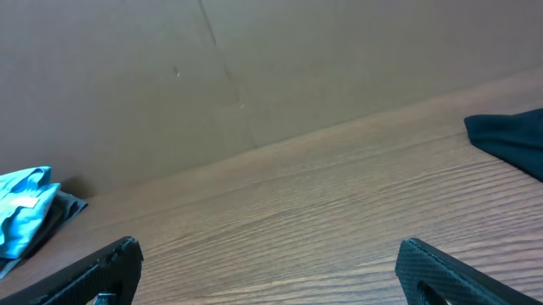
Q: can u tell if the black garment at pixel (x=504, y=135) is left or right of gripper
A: Right.
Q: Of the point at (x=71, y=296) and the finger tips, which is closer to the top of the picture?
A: The finger tips.
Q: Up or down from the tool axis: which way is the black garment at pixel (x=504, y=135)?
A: Down.
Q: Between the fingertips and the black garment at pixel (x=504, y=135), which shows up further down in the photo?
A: The fingertips.
